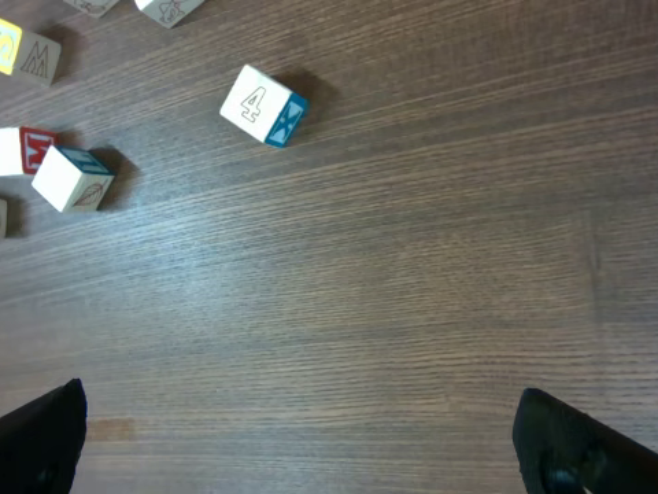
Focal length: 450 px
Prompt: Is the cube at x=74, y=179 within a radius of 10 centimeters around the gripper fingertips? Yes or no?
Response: No.

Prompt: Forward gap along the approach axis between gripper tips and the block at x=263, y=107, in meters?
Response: Approximately 0.165 meters.

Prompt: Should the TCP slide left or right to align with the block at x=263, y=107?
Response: Left.

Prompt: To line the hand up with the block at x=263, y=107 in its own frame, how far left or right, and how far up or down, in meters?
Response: 0.020 meters to the left, then 0.041 meters up.

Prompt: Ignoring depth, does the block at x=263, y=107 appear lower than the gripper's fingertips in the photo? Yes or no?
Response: No.

